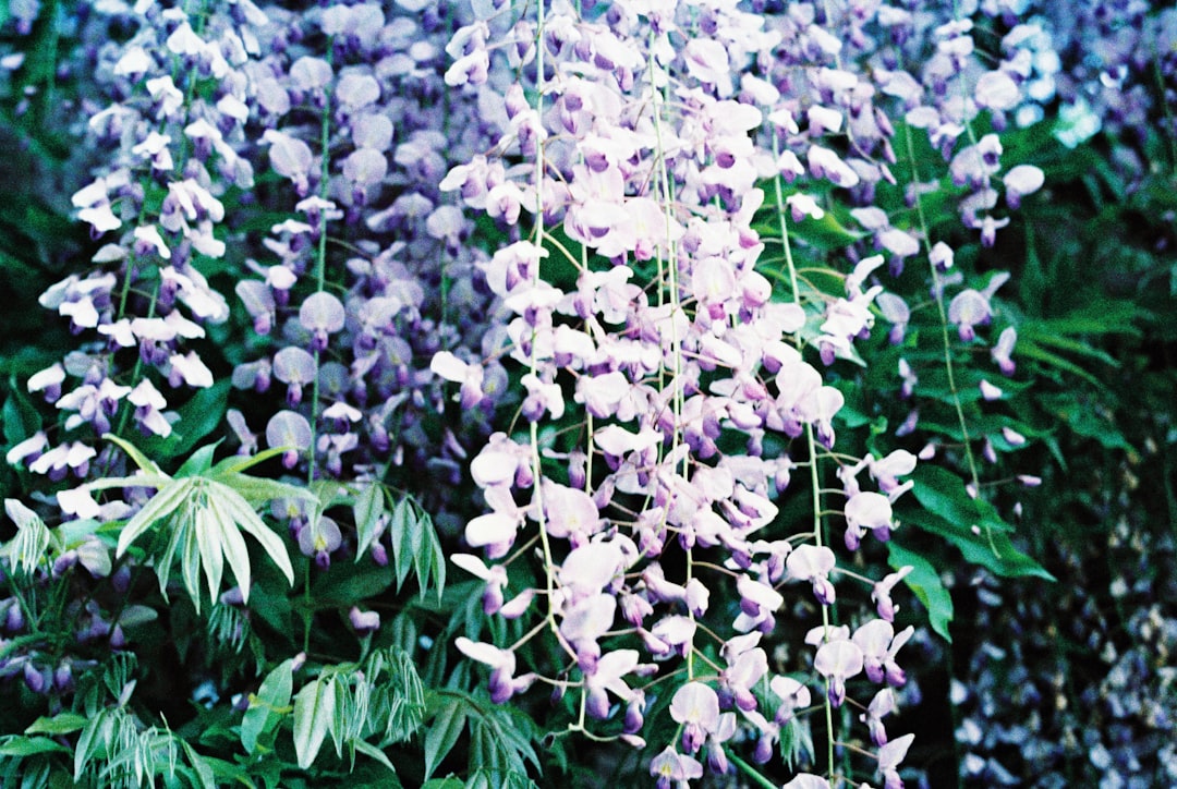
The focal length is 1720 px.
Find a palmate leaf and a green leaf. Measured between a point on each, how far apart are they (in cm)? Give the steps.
Palmate leaf: at (204, 520), depth ≈ 55.8 cm
Green leaf: at (980, 545), depth ≈ 67.9 cm
Gap across the image ≈ 28.0 cm
Depth gap = 67.9 - 55.8 = 12.1 cm
Distance = √(gap across the image² + depth gap²) = √(28.0² + 12.1²) = 30.5 cm
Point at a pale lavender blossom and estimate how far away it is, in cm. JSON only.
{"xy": [694, 714], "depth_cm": 55.0}
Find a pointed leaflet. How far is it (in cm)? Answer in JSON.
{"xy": [232, 546], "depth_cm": 56.1}
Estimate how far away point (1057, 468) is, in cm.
79.5
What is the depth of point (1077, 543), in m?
0.796
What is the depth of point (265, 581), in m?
0.635
